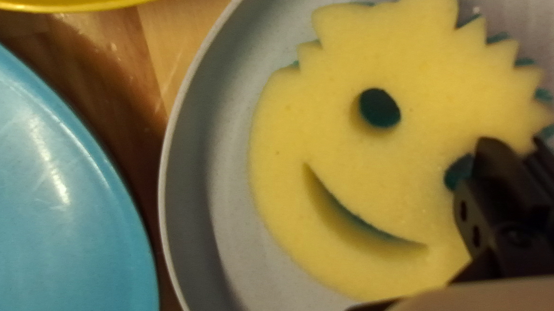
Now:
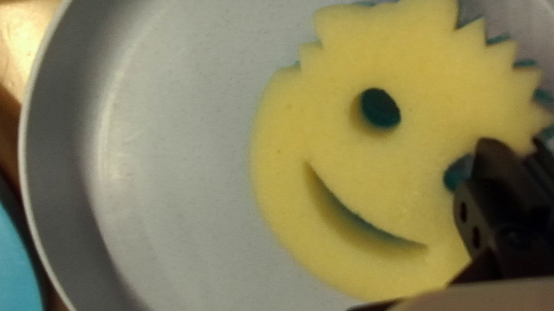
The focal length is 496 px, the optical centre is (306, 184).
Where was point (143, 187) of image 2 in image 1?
hidden
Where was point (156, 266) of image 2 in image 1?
[267, 275]
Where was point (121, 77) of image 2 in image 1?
[260, 81]
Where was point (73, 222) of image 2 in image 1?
[195, 226]
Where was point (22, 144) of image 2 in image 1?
[167, 145]
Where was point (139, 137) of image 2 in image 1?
hidden
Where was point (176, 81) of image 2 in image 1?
hidden
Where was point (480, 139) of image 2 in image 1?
moved
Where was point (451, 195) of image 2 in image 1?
moved
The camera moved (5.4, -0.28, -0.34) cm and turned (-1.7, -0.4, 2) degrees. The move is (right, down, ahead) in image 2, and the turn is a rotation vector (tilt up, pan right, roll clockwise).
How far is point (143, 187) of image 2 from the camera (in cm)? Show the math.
In image 1: hidden, so can't triangulate
Depth by eye ≈ 21.1 cm
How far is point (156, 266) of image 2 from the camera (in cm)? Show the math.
In image 1: (267, 275)
Lens distortion: small
Corrected for the turn = (267, 275) rotated by (1.7, 0.4, -2) degrees = (274, 261)
Disparity in x = 274 − 156 = 118 px
Pixels from centre = 274 − 306 = -32 px
Depth = (focal length × move right − pixels from centre × move ahead) / disparity = (496 × 5.4 − (-32) × (-0.34)) / 118 = (2678.4 − 10.88) / 118 = 2667.52 / 118 = 22.6 cm
